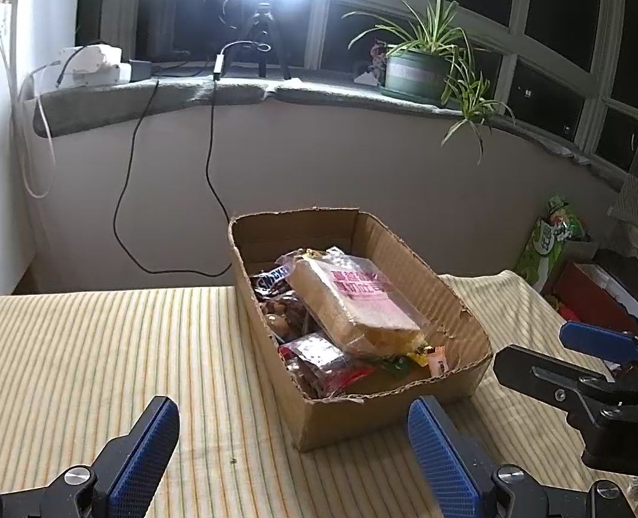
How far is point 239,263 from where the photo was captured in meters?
0.318

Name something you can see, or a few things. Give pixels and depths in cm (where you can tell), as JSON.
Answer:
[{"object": "red-trimmed clear packet", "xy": [325, 363]}, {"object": "striped tablecloth", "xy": [61, 384], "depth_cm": 23.8}, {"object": "cardboard box", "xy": [421, 288], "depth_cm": 36.2}, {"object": "green snack bag", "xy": [549, 243], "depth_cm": 81.9}]

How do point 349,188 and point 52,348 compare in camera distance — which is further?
point 349,188

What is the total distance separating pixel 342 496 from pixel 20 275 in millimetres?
678

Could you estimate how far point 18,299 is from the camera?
0.308m

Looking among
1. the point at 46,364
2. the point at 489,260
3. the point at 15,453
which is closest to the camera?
the point at 15,453

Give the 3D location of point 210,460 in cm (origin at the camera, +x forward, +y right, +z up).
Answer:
(21.6, -7.3, -13.7)

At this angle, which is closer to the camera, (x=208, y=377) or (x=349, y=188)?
(x=208, y=377)

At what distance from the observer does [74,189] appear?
55.4cm

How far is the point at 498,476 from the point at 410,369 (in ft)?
0.805

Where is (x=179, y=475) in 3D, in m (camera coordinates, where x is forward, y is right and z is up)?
(0.200, -0.092, -0.142)

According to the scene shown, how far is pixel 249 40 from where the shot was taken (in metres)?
0.629

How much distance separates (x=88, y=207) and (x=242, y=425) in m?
0.542

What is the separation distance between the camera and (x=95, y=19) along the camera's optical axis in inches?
34.37

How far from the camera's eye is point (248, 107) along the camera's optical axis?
579 millimetres

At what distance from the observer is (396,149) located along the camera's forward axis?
0.684 m

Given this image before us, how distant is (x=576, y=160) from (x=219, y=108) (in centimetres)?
87.5

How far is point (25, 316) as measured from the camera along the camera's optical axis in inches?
11.39
